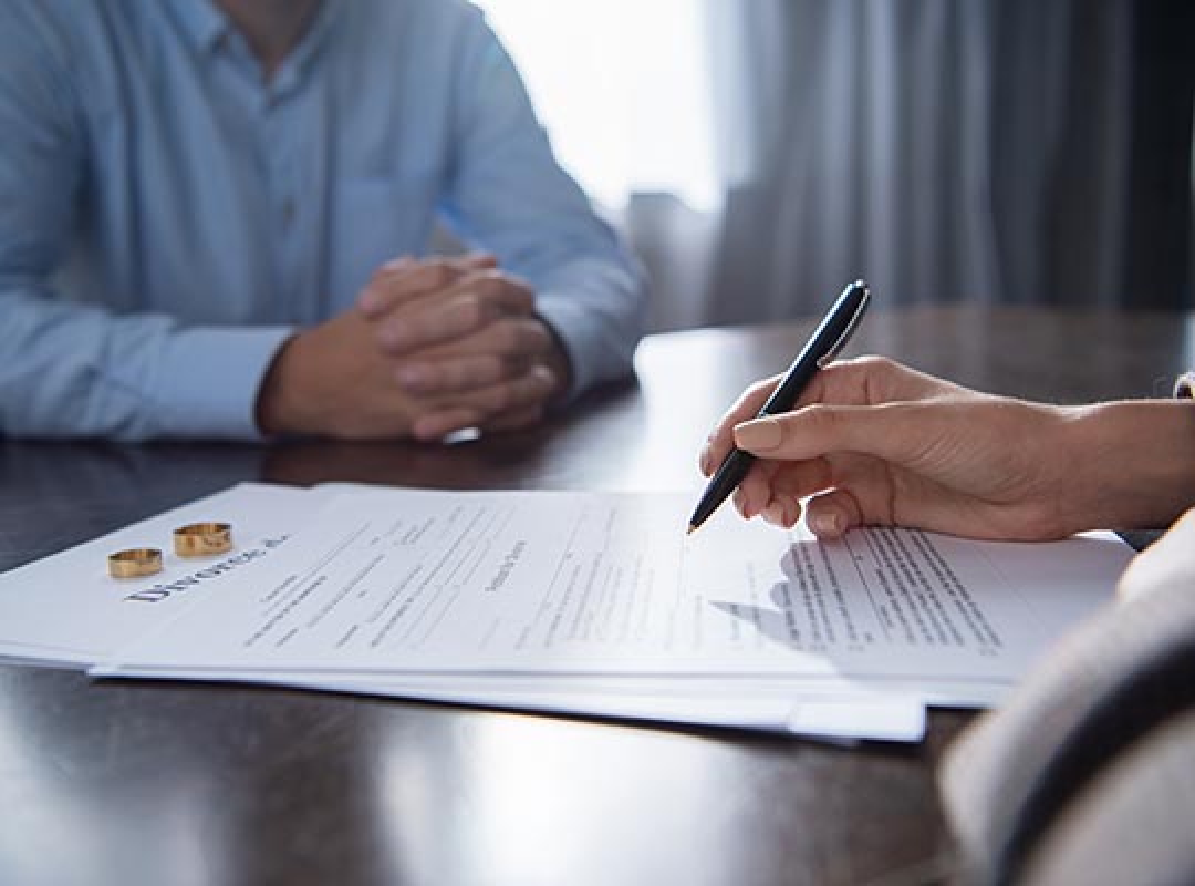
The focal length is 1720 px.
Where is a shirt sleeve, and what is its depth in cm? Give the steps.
Position in the image: (541, 218)
Edges: (465, 40), (620, 373)
Size in the image = √((620 − 465)² + (373 − 40)²) = 367 px
Real size ≈ 24.8 cm
Depth = focal length × real size / size in the image = 1720 × 24.8 / 367 = 116.2 cm
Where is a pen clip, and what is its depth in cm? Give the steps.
Position in the image: (846, 331)
Edges: (822, 368), (870, 291)
Size in the image = √((870 − 822)² + (368 − 291)²) = 91 px
Real size ≈ 3.4 cm
Depth = focal length × real size / size in the image = 1720 × 3.4 / 91 = 64.3 cm
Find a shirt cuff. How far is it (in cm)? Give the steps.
Position in the image: (215, 379)
Edges: (167, 435), (266, 326)
Size in the image = √((266 − 167)² + (435 − 326)²) = 147 px
Real size ≈ 7.4 cm
Depth = focal length × real size / size in the image = 1720 × 7.4 / 147 = 86.6 cm
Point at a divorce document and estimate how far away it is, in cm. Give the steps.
Position in the image: (625, 603)
Edges: (102, 665), (1112, 594)
Size in the image = √((1112 − 102)² + (665 − 594)²) = 1012 px
Real size ≈ 31.9 cm
Depth = focal length × real size / size in the image = 1720 × 31.9 / 1012 = 54.2 cm
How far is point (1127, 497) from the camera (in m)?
0.599
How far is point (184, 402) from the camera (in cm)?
86.2
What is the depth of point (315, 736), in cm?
47.1
